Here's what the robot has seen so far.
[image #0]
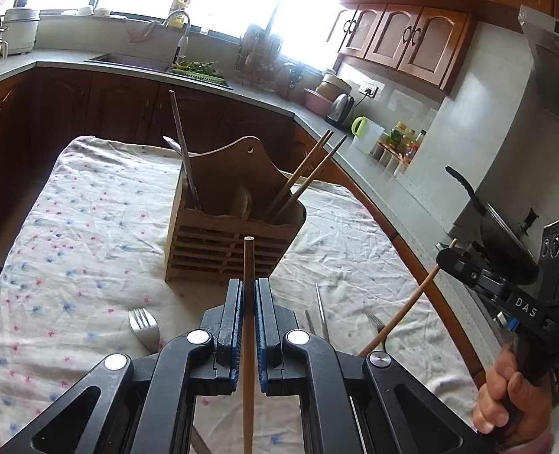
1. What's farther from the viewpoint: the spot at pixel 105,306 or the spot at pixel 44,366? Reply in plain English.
The spot at pixel 105,306, I'd say.
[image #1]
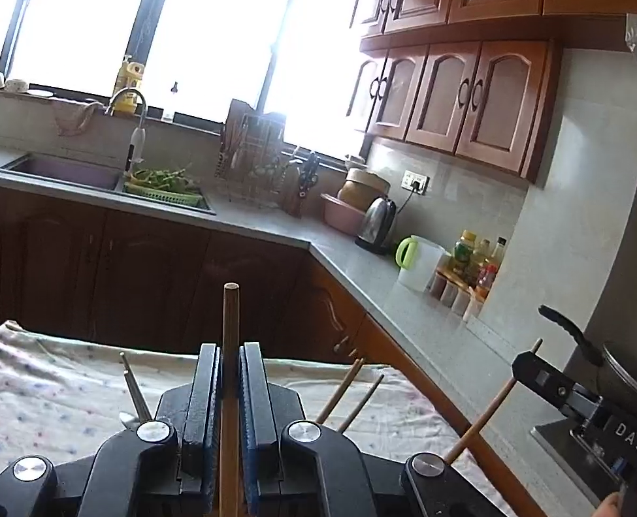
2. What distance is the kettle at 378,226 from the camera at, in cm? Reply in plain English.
Maybe 161 centimeters.
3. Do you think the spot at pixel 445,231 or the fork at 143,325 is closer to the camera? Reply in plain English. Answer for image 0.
The closer one is the fork at 143,325.
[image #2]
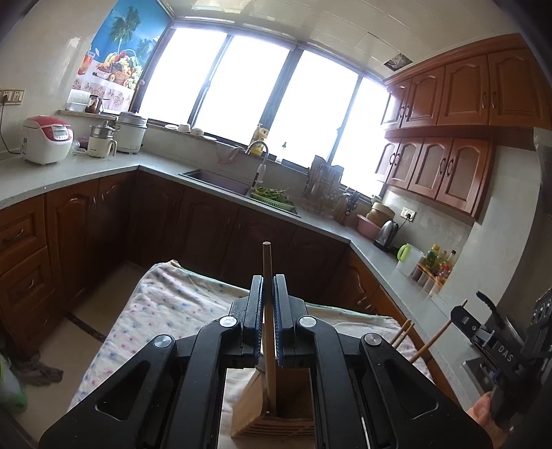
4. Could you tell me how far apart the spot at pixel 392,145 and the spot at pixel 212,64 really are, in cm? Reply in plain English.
Roughly 178 centimeters.
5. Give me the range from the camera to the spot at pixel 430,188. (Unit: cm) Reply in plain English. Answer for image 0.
The spot at pixel 430,188 sits about 94 centimeters away.
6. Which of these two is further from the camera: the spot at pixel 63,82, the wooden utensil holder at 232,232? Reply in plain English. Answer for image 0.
The spot at pixel 63,82 lies farther out.
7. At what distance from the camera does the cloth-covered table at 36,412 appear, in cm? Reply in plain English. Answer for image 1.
Depth: 37 centimeters.
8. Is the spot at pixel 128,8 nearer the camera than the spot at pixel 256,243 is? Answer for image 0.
No
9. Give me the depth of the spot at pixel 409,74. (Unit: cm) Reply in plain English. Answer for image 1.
It's 152 centimeters away.
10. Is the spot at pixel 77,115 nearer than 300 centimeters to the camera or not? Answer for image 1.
Yes
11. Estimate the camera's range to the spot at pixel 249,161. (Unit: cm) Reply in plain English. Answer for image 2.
163 centimeters from the camera.
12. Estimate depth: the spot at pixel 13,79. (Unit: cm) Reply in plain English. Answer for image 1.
Somewhere near 129 centimeters.
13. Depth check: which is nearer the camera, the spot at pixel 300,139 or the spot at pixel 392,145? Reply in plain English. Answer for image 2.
The spot at pixel 392,145, by the look of it.
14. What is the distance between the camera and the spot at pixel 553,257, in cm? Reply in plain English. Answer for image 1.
The depth is 93 centimeters.
